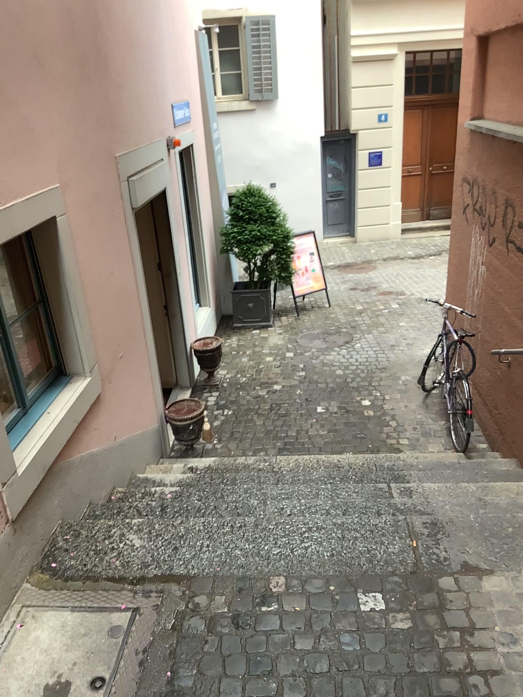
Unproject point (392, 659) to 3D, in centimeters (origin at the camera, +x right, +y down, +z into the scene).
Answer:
(47, 114, 209)

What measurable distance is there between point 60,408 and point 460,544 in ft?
6.71

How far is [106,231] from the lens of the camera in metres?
3.77

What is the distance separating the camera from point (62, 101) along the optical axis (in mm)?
3133

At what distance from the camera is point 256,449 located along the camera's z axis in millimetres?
4723

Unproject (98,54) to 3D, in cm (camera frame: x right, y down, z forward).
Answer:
(-105, -185, 375)

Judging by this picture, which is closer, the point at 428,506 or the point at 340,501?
the point at 428,506

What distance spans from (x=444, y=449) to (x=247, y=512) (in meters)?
2.02

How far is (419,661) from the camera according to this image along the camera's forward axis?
6.81 feet

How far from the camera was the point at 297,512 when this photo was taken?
3.12 metres

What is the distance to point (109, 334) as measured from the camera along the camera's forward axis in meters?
3.78

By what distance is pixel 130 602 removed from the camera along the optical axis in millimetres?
2436

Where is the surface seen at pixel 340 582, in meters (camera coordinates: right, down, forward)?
(0.34, 1.01, 2.44)

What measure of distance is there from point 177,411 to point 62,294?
6.45 feet

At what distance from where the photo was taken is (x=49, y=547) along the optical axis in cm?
277

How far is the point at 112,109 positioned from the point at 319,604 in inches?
134

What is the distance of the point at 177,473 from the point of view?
4105 mm

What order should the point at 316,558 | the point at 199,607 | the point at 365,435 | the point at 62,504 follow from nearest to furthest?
the point at 199,607 → the point at 316,558 → the point at 62,504 → the point at 365,435

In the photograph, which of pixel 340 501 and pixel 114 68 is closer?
pixel 340 501

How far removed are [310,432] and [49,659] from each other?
309 cm

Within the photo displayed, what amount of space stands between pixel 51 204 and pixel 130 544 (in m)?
1.68

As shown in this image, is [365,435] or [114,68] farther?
[365,435]

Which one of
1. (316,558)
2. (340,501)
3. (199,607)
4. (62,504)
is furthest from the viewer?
(340,501)
